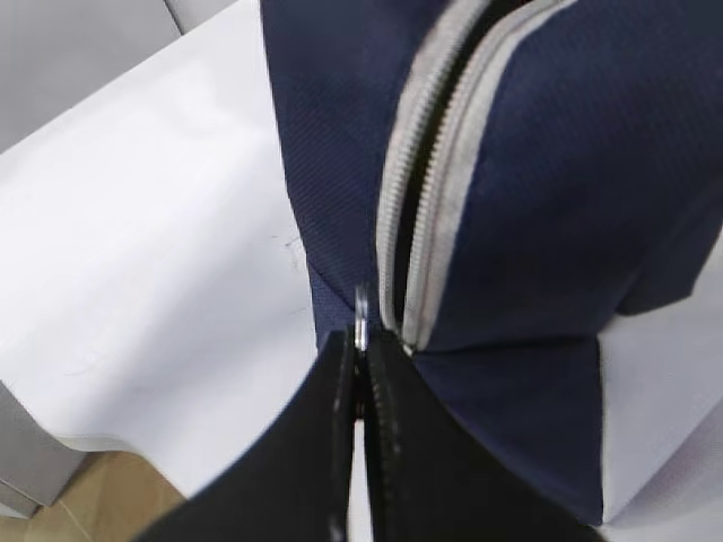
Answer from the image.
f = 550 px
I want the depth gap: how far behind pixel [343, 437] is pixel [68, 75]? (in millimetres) Around 945 mm.
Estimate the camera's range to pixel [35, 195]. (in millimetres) Around 522 mm.
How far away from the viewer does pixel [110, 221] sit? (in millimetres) Around 453 mm.
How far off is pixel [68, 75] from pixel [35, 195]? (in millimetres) Around 616 mm.
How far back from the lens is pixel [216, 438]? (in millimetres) Around 283 mm.
